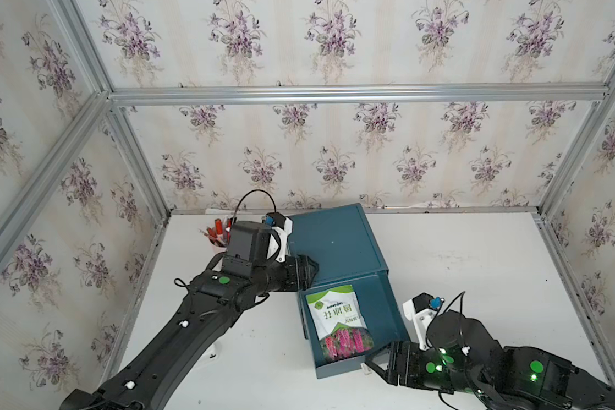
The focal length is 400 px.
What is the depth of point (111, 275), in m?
1.002
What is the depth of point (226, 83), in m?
0.961
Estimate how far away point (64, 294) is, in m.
0.830
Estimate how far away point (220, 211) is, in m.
1.238
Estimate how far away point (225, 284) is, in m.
0.579
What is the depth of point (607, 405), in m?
0.456
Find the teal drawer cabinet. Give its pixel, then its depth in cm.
(343, 243), 86.1 cm
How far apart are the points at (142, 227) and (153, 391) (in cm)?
82.9
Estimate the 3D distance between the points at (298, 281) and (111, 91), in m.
0.662
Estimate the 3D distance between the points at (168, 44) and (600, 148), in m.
1.079
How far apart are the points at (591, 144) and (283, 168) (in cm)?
83.2
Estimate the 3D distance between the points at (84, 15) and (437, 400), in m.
1.097
